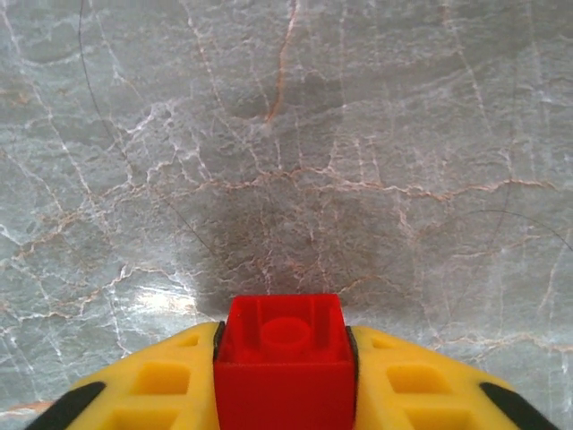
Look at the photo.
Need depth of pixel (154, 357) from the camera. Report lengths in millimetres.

Estimated at 72 mm.

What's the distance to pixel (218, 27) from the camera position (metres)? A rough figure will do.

The depth is 0.09 m.

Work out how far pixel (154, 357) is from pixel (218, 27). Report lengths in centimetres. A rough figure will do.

Just about 8 cm.

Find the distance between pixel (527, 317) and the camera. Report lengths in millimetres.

The depth is 110 mm.

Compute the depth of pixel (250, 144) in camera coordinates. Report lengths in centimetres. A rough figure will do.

10 cm.

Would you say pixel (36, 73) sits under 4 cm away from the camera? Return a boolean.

false

